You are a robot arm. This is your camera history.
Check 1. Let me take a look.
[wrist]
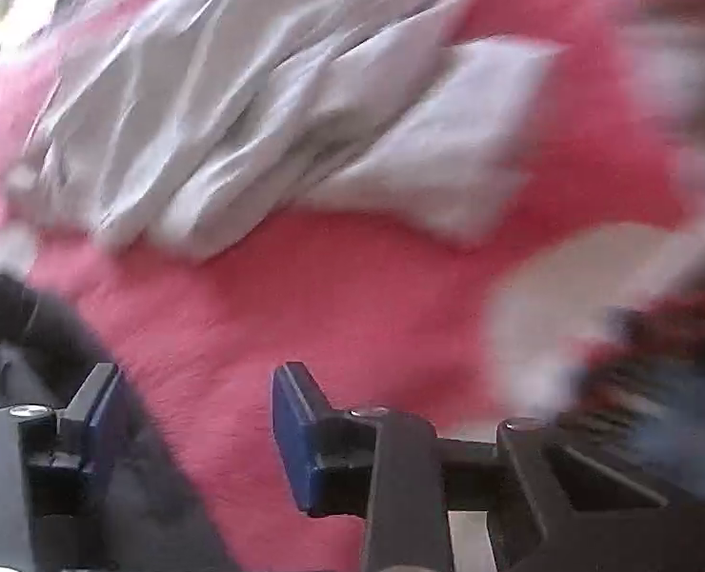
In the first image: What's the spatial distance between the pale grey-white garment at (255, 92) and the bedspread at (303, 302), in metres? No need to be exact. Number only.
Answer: 0.14
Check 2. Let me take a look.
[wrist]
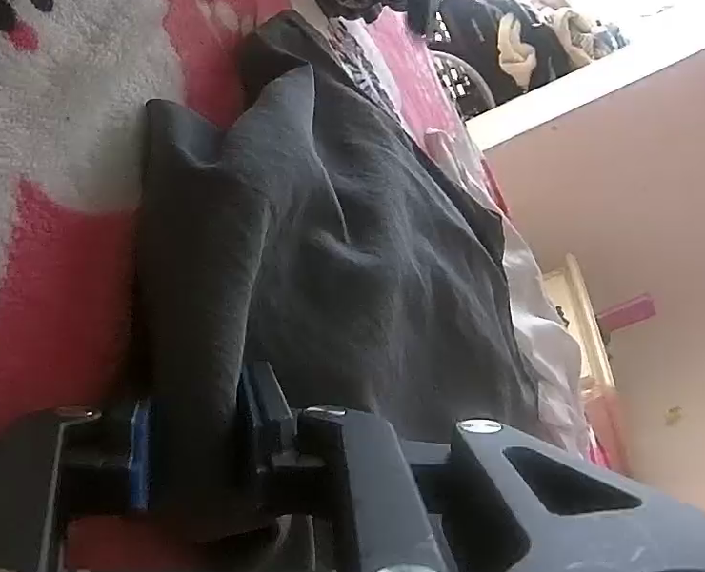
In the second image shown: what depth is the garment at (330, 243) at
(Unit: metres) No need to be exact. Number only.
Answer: 0.18
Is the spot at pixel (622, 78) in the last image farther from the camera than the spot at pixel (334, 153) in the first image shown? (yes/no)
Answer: yes
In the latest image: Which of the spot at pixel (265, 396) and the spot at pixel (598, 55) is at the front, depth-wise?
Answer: spot at pixel (265, 396)
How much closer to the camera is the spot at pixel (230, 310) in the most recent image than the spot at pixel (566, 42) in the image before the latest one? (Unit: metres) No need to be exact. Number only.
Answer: 0.21
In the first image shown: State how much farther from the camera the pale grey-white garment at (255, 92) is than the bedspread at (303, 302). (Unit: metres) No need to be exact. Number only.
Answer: 0.07
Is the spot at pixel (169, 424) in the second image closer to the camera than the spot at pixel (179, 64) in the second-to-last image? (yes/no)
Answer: yes
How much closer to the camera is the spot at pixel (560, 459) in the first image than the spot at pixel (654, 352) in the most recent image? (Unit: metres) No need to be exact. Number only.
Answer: 1.96
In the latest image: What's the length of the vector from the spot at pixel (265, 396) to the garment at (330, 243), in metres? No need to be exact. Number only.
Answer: 0.07
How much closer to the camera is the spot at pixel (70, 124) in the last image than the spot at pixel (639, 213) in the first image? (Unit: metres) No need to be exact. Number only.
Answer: 0.10
